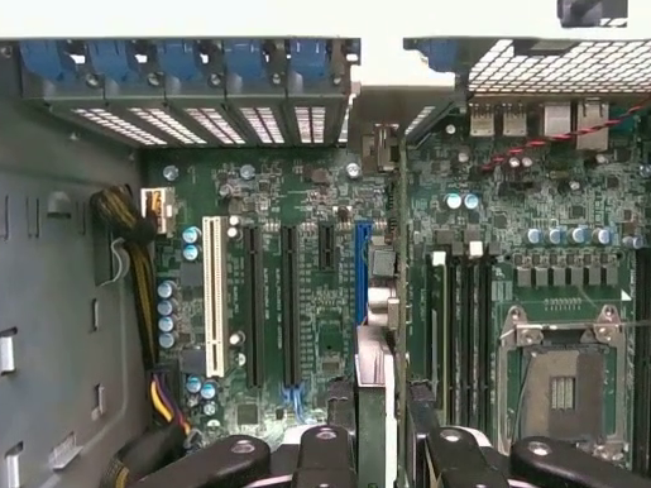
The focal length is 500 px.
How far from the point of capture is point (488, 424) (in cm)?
28.1

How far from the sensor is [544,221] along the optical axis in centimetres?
27.8

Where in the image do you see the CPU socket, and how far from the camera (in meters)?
(563, 384), 0.281 meters

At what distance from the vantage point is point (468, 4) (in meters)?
0.13

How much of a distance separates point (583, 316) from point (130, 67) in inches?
10.34

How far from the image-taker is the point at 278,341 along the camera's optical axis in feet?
0.91

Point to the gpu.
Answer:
(373, 487)

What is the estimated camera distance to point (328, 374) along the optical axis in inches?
11.07

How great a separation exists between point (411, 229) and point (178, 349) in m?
0.14

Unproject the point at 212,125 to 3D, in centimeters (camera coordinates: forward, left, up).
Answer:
(21.6, 4.8, 5.1)

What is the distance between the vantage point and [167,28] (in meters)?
0.13

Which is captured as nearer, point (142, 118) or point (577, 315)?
point (142, 118)

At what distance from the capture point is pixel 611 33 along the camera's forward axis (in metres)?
0.13

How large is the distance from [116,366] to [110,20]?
172 mm

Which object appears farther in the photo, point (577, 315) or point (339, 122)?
point (577, 315)

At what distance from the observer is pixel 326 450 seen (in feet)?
0.33

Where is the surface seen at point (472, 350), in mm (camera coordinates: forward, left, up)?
(279, -83, -61)

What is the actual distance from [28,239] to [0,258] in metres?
0.02

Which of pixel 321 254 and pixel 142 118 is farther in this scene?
pixel 321 254
